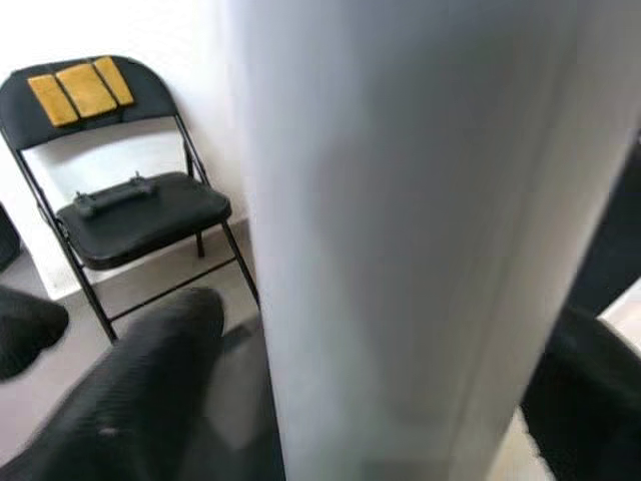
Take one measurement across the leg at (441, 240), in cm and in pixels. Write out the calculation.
Real size: about 4.4 cm
Edge pixels: (252, 240), (590, 240)
Size in the image = 590 - 252 = 338 px
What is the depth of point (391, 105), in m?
0.040
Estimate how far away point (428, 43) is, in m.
0.037
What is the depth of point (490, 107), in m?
0.040
